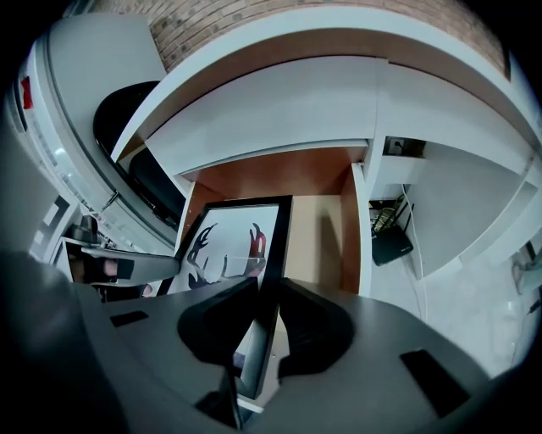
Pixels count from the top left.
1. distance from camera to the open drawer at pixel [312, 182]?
About 20.0 cm
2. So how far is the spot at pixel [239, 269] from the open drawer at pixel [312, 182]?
About 16.6 cm
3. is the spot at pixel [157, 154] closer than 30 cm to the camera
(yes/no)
Yes
